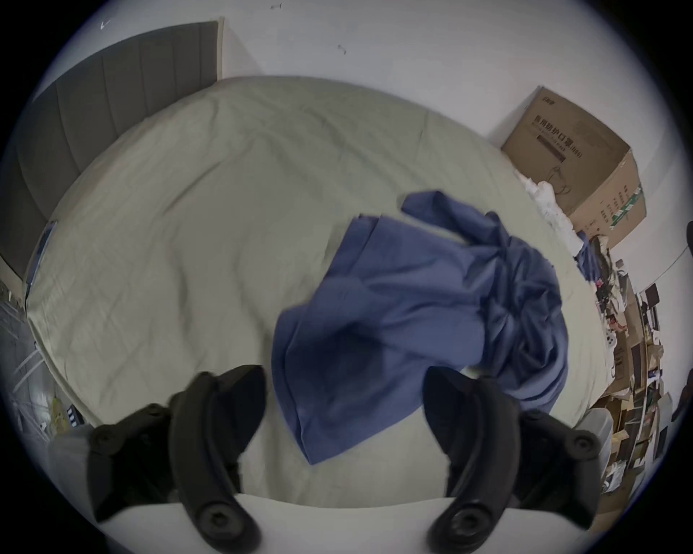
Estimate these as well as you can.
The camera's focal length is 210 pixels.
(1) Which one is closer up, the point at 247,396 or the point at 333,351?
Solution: the point at 247,396
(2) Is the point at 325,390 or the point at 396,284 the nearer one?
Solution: the point at 325,390
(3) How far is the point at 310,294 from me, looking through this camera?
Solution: 0.16 meters
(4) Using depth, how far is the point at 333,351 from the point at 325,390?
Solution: 0.03 meters
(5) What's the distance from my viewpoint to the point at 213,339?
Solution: 0.13 meters
